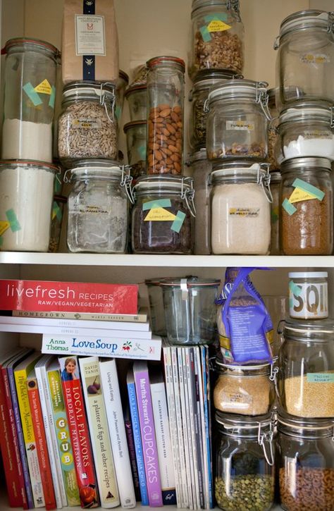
The jar filled with white flour located at <240, 208> — real length? about 0.5 ft
Quick question, how long is the book with red spine located at <78, 432>? about 0.9 ft
Okay, and how long is the glass canister located at <165, 115>? about 0.7 ft
Teleop here, how wide is the glass canister located at <165, 115> so I can set the jaws? about 0.2 ft
Is the jar filled with white flour located at <240, 208> small enough across to fit a 0.2 ft opening? (Y/N) N
